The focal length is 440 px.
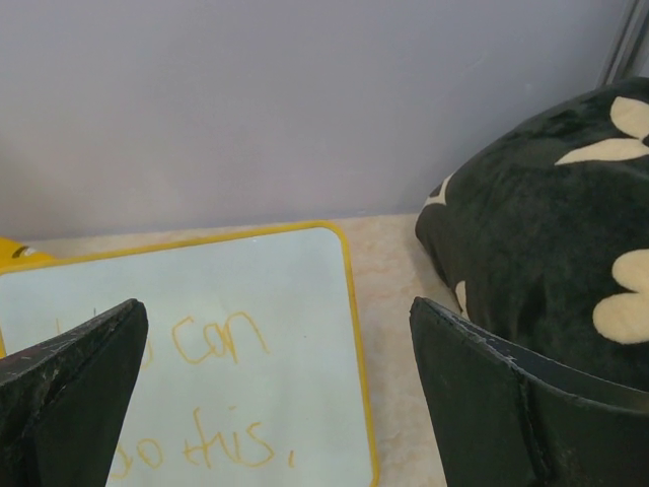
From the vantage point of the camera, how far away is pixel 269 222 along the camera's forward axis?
2.658 ft

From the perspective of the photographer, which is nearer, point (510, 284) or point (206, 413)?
point (206, 413)

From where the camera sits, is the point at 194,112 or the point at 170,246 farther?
the point at 194,112

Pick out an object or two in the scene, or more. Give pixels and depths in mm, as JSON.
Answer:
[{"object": "whiteboard", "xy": [266, 268], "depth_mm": 399}]

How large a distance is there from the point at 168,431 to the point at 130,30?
0.51 m

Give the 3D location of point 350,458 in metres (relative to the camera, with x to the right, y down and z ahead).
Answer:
(0.025, 0.208, 0.426)

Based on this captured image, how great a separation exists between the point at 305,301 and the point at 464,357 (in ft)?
0.99

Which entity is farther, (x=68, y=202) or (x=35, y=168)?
(x=68, y=202)

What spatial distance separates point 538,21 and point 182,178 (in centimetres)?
57.4

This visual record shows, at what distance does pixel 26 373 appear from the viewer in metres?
0.08

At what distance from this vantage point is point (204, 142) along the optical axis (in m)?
0.69

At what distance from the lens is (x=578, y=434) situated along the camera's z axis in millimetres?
66

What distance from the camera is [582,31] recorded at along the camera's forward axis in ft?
2.01

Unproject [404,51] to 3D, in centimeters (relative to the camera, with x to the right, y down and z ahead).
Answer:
(10.9, -26.5, 61.6)

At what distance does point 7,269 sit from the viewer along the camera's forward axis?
1.285 feet

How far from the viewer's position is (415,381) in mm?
557

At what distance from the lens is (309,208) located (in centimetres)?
79.3

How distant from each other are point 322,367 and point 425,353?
11.39 inches
